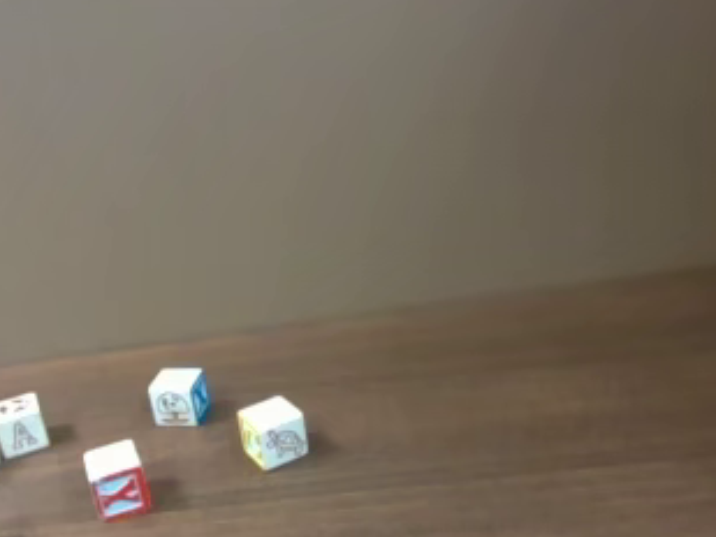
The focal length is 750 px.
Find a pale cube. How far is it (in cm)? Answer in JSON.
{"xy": [272, 424], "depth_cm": 45.0}
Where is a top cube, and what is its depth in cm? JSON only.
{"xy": [179, 385], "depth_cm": 50.9}
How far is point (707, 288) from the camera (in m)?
0.602
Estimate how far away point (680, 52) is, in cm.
56.3
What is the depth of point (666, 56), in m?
0.565
